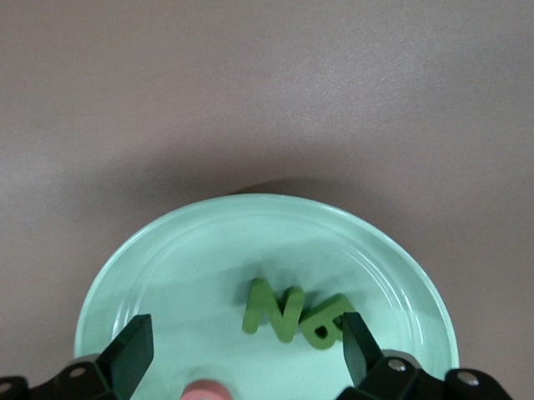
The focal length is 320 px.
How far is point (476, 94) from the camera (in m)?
0.16
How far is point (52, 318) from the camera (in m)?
0.20
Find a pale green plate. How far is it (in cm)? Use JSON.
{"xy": [184, 271], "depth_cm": 18.0}
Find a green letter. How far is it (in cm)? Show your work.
Pixel: (262, 302)
Opposite edges: (247, 304), (298, 316)
Apparent size = sqrt((298 - 247)^2 + (316 - 304)^2) = 52 px
Actual size: about 2.9 cm
Depth = focal length * actual size / apparent size = 320 * 2.9 / 52 = 17.8 cm
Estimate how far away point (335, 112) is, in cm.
16.3
